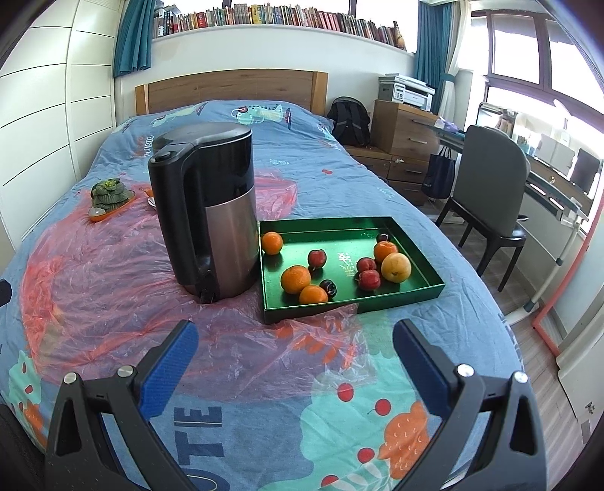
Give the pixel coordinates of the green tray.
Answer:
(415, 287)

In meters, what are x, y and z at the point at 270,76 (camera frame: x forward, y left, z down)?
(1.387, 0.189, -1.349)

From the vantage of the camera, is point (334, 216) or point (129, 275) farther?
point (334, 216)

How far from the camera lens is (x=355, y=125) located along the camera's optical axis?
155.4cm

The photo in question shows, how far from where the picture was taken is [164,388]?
7.0 cm

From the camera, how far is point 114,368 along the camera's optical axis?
0.211 metres

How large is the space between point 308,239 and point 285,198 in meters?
0.173

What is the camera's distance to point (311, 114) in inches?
55.86

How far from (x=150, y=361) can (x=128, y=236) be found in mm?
480

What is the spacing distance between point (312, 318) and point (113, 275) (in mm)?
371

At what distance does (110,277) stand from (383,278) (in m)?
0.504

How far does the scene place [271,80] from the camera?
140.8 centimetres

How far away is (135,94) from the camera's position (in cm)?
121.2

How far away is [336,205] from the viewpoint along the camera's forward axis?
1.931ft

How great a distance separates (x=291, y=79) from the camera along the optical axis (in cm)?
142.3

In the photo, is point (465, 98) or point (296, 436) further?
point (465, 98)

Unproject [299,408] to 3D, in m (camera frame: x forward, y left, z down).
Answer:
(0.212, -0.004, 0.167)

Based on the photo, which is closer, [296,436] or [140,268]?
[296,436]
